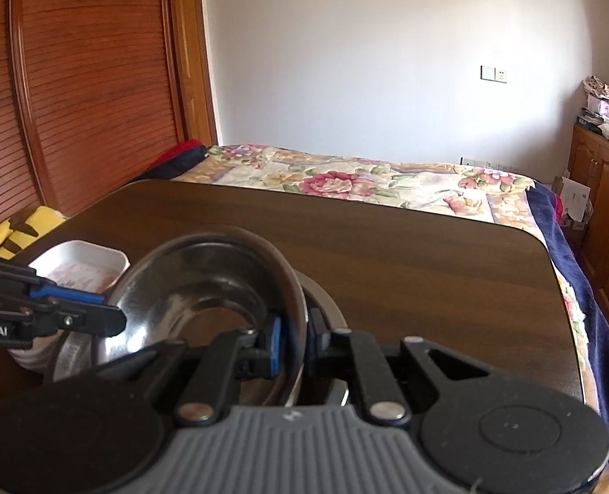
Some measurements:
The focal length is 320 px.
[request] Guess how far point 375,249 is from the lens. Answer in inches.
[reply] about 13.1 in
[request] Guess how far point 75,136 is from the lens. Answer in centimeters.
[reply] about 84.0 cm
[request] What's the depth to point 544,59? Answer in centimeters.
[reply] about 128.9 cm
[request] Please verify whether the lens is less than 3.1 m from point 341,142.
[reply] yes
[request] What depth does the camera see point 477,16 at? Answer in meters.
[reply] about 1.339 m
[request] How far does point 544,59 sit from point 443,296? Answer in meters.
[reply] about 2.008 m
